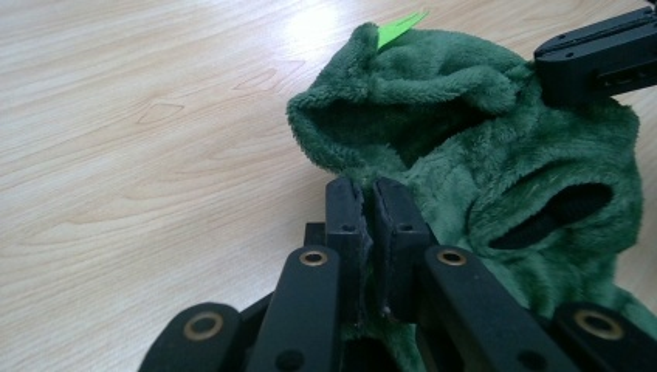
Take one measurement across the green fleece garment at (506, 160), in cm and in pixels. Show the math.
Physical size ~ 13.8 cm
Edge pixels: (343, 48), (631, 245)
Size in the image = sqrt((631 - 343)**2 + (245 - 48)**2) = 349 px
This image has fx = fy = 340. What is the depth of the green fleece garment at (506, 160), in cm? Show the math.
Distance from the camera = focal length * physical size / size in the image = 340 * 13.8 / 349 = 13.4 cm
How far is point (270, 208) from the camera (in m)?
0.200
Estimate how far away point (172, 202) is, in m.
0.197
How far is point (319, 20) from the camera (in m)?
0.297
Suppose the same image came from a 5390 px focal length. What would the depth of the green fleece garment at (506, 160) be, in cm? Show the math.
Distance from the camera = focal length * physical size / size in the image = 5390 * 13.8 / 349 = 213.1 cm
